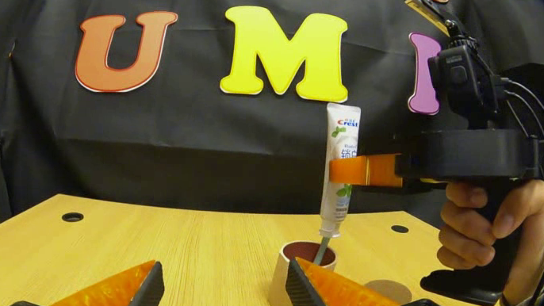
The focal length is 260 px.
depth check: the wooden desktop seen at <197, 246> vs the thin stick seen at <322, 248>, which is farther
Answer in a sentence. Of the wooden desktop seen at <197, 246> and the thin stick seen at <322, 248>, the more remote from the camera is the wooden desktop.
Depth reading at the round tan coaster seen at <391, 289>? Answer in a sentence. In this image, the depth of the round tan coaster seen at <391, 289> is roughly 30.9 centimetres.
If I'm looking through this camera, how far away is point <210, 32>? Answer in a sentence. Point <210, 32> sits 58.2 centimetres from the camera.
Say the depth of point <196, 283>. Answer in a sentence. From the viewpoint of this photo, point <196, 283> is 30.2 centimetres away.
distance from camera to point <191, 51>? Answer in a sentence. Point <191, 51> is at a depth of 57.6 centimetres.
Estimate depth: point <109, 85>. Answer in a sentence. The z-distance from the camera to point <109, 85> is 52.8 centimetres.
What's the camera's distance to point <170, 172>? Answer in a sentence. Point <170, 172> has a depth from the camera of 58.9 centimetres.
